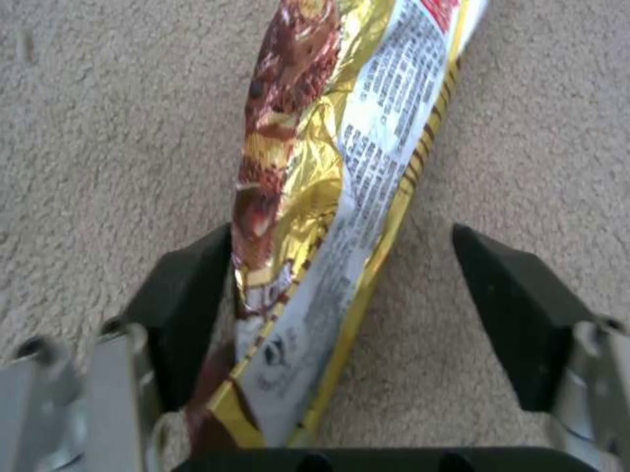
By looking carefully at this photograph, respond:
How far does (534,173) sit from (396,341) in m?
0.08

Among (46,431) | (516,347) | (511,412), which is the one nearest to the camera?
(46,431)

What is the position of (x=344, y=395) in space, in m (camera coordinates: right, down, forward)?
(0.011, 0.044, 0.117)

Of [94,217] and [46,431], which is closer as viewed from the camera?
[46,431]

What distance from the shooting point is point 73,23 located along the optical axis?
0.454 ft

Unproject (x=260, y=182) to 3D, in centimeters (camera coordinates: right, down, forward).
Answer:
(-1.8, -1.3, 10.6)

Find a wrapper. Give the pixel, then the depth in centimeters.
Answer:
(327, 197), 10.1 centimeters

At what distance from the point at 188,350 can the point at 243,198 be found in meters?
0.04

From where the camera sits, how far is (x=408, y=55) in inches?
4.44

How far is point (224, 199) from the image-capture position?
12.8 centimetres

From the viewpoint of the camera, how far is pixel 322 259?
0.10 m

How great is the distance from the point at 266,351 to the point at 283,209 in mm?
33

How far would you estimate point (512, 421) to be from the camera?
118 mm

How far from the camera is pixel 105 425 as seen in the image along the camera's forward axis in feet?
0.21

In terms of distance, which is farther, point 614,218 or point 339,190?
point 614,218

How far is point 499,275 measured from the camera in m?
0.10

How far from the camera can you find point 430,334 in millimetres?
121

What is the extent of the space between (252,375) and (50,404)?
0.05 m
